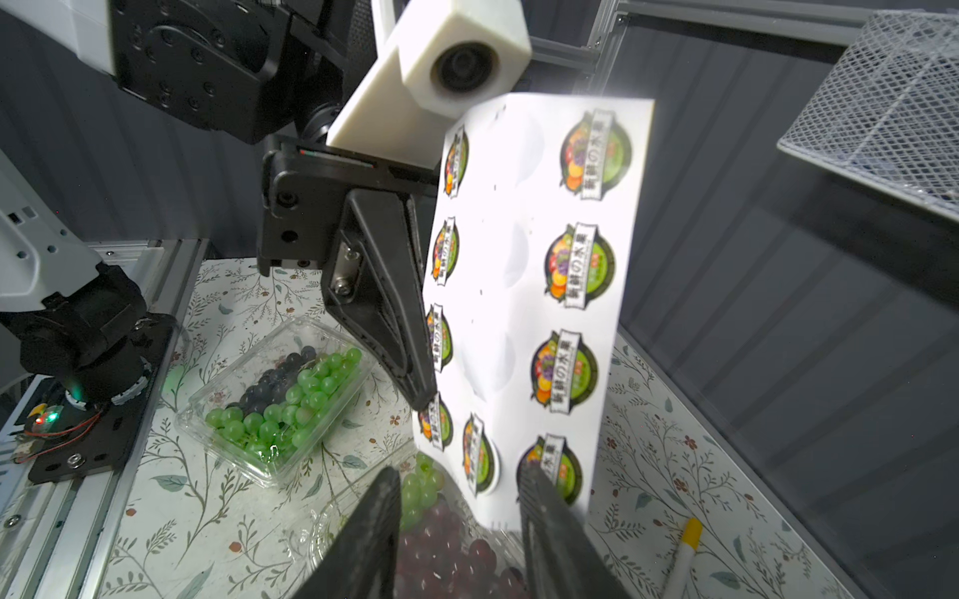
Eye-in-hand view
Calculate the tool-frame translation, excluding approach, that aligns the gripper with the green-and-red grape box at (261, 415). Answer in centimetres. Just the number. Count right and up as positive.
-21.9, -18.0
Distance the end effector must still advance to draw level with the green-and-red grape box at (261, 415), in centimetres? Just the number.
20.3
